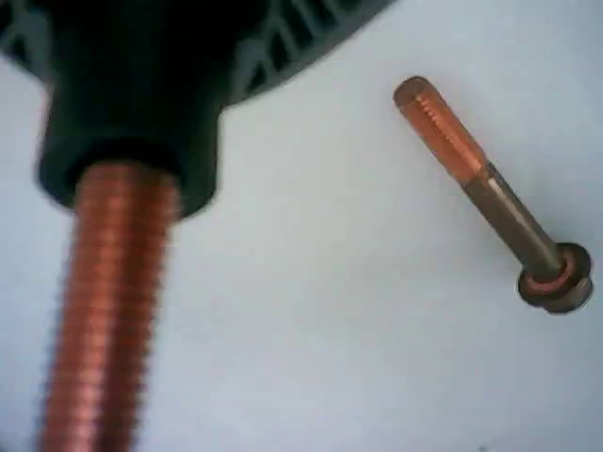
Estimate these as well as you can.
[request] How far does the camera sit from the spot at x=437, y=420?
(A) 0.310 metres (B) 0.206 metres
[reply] B
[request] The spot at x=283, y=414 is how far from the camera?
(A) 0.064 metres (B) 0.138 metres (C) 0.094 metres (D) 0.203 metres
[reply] D
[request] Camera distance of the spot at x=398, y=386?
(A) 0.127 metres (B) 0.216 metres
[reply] B
